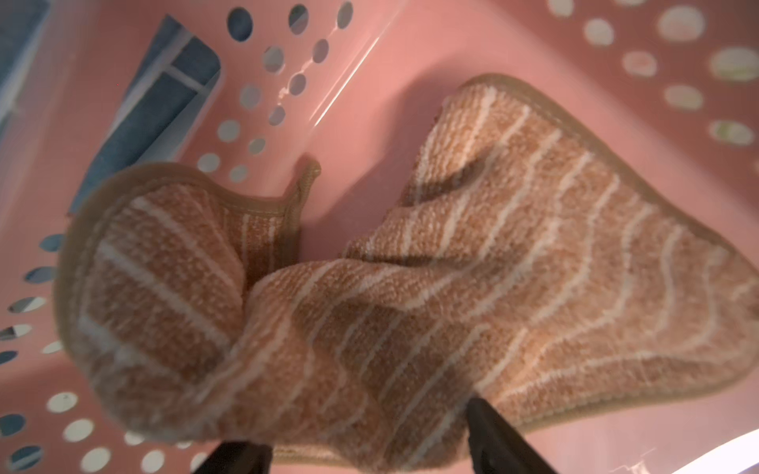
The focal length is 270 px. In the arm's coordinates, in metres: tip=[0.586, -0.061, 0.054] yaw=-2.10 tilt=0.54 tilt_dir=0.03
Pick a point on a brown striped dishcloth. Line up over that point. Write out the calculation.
Brown striped dishcloth: pixel (533, 288)
Going straight down, the gripper lands at: (374, 396)
Error right in the image: about 0.052 m
Error up in the image: about 0.038 m
Image right, in the arm's axes = (cos(yaw), sin(yaw)) = (cos(-2.10), sin(-2.10)) = (-0.505, -0.863)
Image up, in the arm's axes = (-sin(yaw), cos(yaw)) = (0.863, -0.505)
Move = error right * image right + error up * image up = 0.052 * (-0.505, -0.863) + 0.038 * (0.863, -0.505) = (0.007, -0.064) m
Target = tip + move = (0.586, -0.061) + (0.007, -0.064) = (0.593, -0.125) m
Distance to move = sqrt(0.007^2 + (-0.064)^2) = 0.064 m
Lined up before the move (within 0.02 m)? 0.064 >= 0.02, so no
